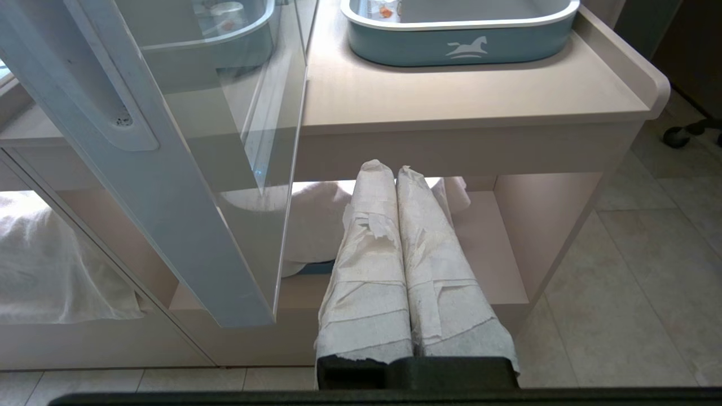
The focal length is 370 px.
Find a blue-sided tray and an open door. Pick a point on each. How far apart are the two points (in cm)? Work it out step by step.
Blue-sided tray: at (457, 34), depth ≈ 49.1 cm
Open door: at (141, 170), depth ≈ 15.1 cm
Offset in the image plane ≈ 30.3 cm
Depth offset = 49.1 - 15.1 = 34.0 cm
Distance = sqrt(offset in the image plane^2 + depth offset^2) = sqrt(30.3^2 + 34.0^2) = 45.5 cm
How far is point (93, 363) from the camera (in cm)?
108.7
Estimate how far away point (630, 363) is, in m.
1.080
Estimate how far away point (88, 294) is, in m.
0.823
